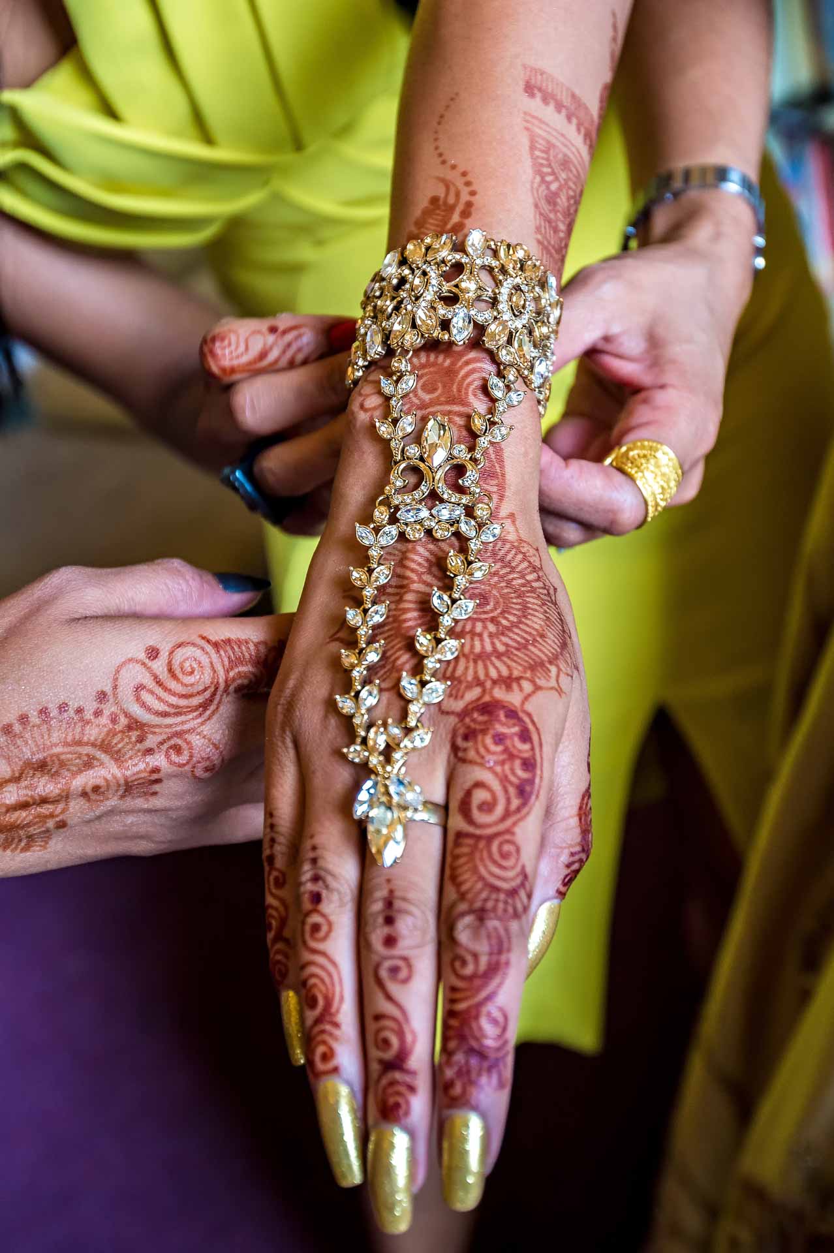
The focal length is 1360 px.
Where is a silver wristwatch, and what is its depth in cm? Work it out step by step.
Pixel: (699, 183)
Opposite edges: (639, 194), (763, 202)
Apparent size = √((763 - 639)² + (202 - 194)²) = 124 px
Physical size ≈ 4.8 cm
Distance from the camera = focal length · physical size / apparent size = 1360 · 4.8 / 124 = 52.6 cm
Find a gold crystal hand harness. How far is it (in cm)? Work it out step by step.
Pixel: (431, 505)
Opposite edges: (376, 856), (476, 230)
Apparent size = √((476 - 376)² + (856 - 230)²) = 634 px
Physical size ≈ 18.3 cm
Distance from the camera = focal length · physical size / apparent size = 1360 · 18.3 / 634 = 39.3 cm
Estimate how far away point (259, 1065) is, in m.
0.492
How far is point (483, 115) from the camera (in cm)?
41.9
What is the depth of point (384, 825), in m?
0.337
